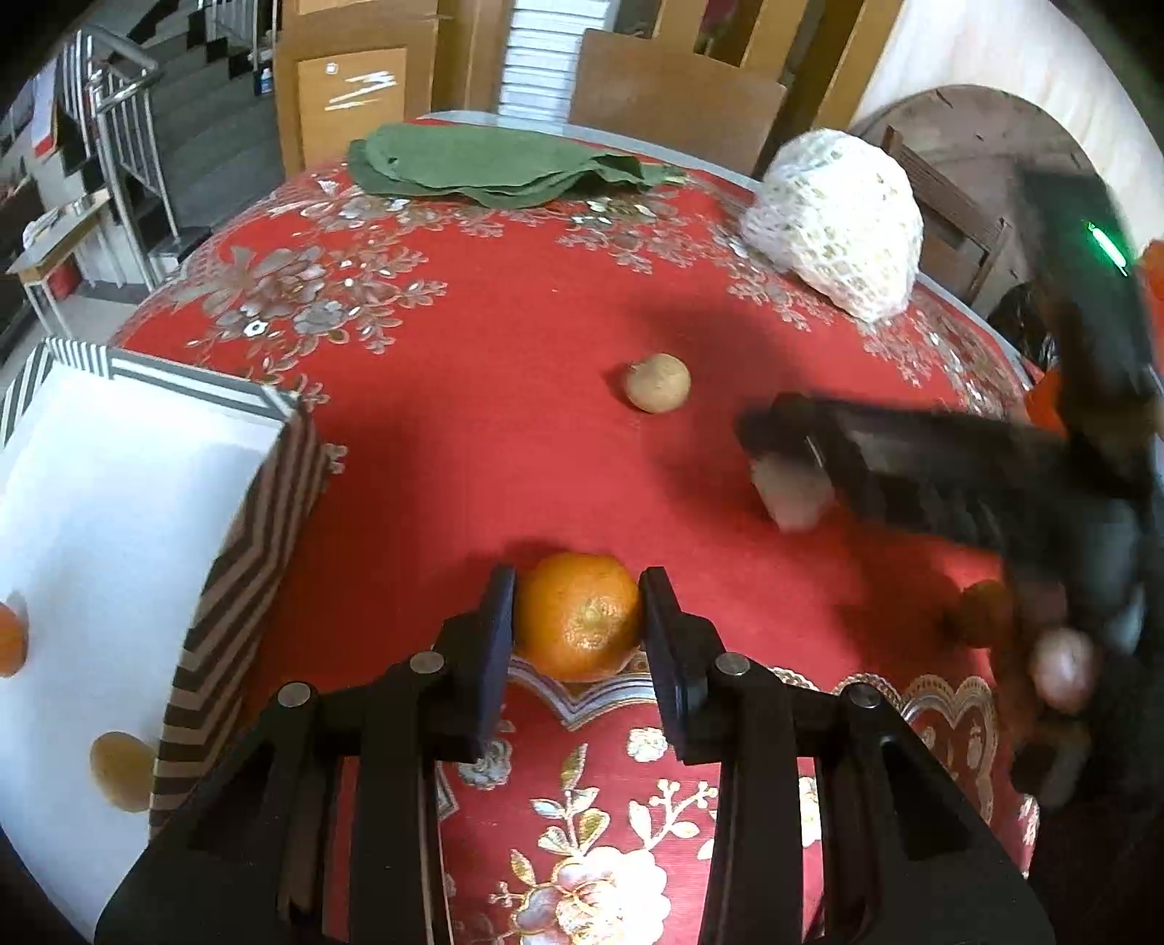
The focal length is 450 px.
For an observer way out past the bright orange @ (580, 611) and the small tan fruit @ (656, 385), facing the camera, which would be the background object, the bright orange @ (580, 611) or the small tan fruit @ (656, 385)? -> the bright orange
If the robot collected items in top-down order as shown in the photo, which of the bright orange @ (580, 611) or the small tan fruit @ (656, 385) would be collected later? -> the bright orange
